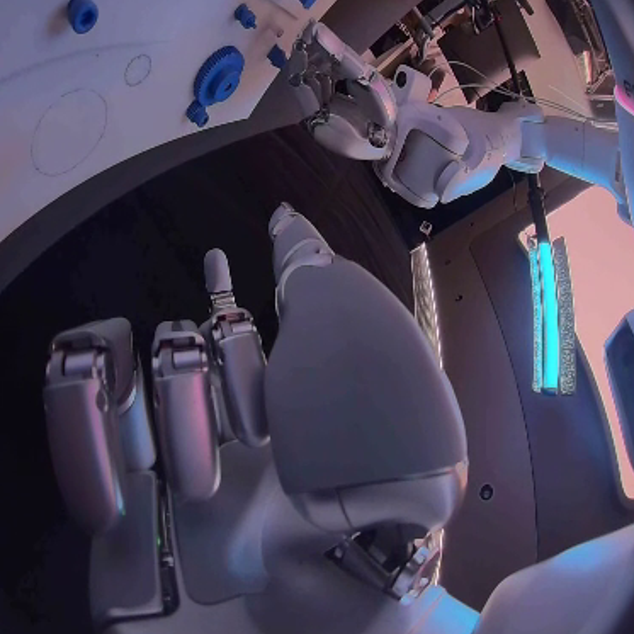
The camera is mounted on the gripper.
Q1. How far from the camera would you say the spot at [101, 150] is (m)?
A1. About 0.115 m

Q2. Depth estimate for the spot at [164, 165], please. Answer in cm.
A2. About 24.6 cm

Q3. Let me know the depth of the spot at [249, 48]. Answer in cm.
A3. About 17.6 cm

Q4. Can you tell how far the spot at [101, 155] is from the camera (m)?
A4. About 0.119 m

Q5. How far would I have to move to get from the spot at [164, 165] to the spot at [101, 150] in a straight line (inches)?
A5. About 5.8 in

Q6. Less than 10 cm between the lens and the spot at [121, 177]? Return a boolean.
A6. False

